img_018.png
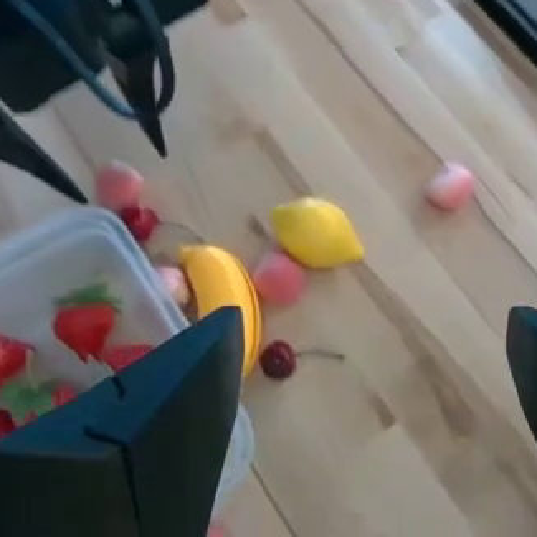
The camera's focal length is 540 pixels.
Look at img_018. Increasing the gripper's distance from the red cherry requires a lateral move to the right.
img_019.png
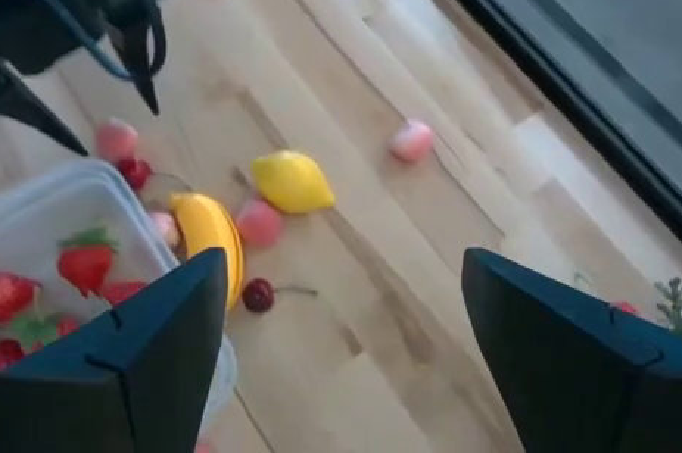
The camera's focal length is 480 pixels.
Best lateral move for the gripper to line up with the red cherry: left.
